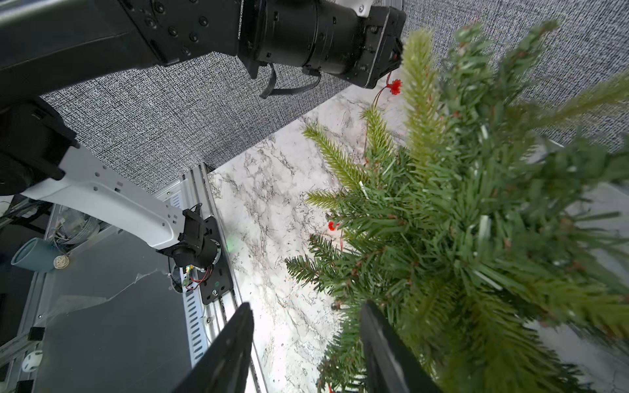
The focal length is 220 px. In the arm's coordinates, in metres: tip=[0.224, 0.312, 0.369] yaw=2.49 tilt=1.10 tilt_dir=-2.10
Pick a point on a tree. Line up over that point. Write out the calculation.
Tree: pixel (466, 251)
Where the gripper would land: (355, 349)
Error right in the image ≈ 0.084 m
Error up in the image ≈ 0.032 m
Image right, in the arm's axes = (cos(yaw), sin(yaw)) = (cos(2.49), sin(2.49)) = (-0.795, 0.606)
Image up, in the arm's axes = (-sin(yaw), cos(yaw)) = (-0.606, -0.795)
Move = error right × image right + error up × image up = 0.084 × (-0.795, 0.606) + 0.032 × (-0.606, -0.795) = (-0.086, 0.025) m
Goal = tip + move = (0.224, 0.312) + (-0.086, 0.025) = (0.138, 0.337) m
Distance to move = √((-0.086)² + 0.025²) = 0.090 m
Lined up to begin with (within 0.02 m)? 0.090 ≥ 0.02, so no
